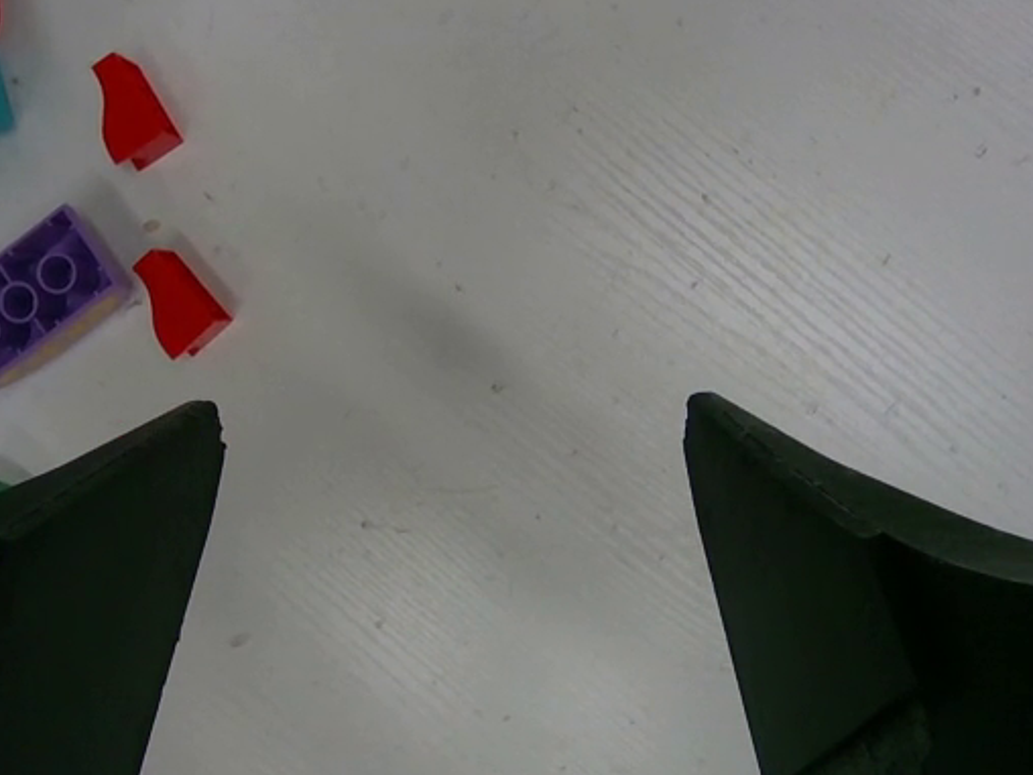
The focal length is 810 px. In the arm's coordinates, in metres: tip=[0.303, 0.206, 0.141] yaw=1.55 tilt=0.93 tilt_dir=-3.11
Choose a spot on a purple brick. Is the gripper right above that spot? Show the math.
Purple brick: pixel (9, 320)
Going straight down, the gripper lands at: (492, 388)
Error right in the image ≈ -0.154 m
Error up in the image ≈ 0.024 m
Image right, in the arm's axes = (cos(yaw), sin(yaw)) = (cos(1.55), sin(1.55)) = (0.021, 1.000)
Image up, in the arm's axes = (-sin(yaw), cos(yaw)) = (-1.000, 0.021)
Move = error right × image right + error up × image up = -0.154 × (0.021, 1.000) + 0.024 × (-1.000, 0.021) = (-0.027, -0.153) m
Goal = tip + move = (0.303, 0.206) + (-0.027, -0.153) = (0.276, 0.053) m
Distance to move = √((-0.027)² + (-0.153)²) = 0.155 m
Lined up (within 0.02 m)? 0.155 ≥ 0.02, so no
